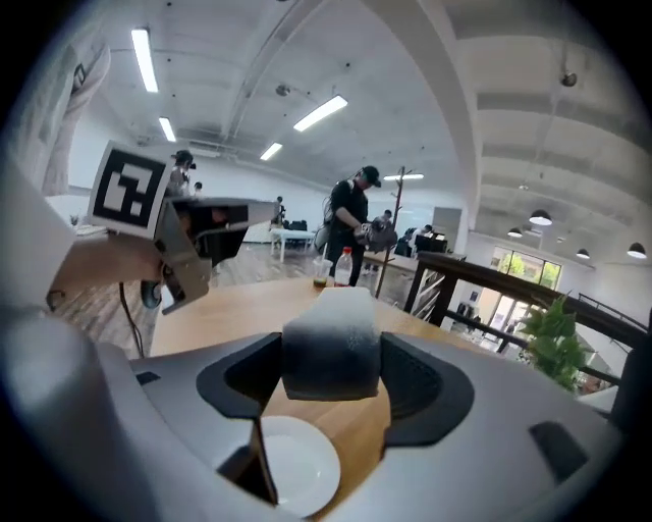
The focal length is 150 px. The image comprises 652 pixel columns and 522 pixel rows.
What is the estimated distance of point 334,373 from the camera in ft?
0.296

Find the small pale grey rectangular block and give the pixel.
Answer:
(330, 344)

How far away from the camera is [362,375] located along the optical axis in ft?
0.293

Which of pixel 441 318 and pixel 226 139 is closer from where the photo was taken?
pixel 441 318

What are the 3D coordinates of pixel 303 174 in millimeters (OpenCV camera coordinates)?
(-1017, -3245, 5454)

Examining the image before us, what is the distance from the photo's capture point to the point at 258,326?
380mm

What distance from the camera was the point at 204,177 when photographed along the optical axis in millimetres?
3771

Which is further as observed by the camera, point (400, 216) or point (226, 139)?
point (400, 216)

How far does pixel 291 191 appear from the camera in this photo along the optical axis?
5.638 meters

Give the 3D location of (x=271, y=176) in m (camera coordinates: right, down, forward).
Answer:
(-2.119, -3.006, 5.047)

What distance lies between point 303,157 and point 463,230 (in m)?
6.198

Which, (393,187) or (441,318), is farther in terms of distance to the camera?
(393,187)

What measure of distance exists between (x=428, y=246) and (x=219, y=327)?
4.097m

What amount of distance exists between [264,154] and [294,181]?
2192 mm

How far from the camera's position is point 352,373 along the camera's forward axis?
0.090 m

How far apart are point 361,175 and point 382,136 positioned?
322.6 cm

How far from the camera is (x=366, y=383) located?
88 mm

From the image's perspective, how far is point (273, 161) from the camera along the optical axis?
475.9 centimetres
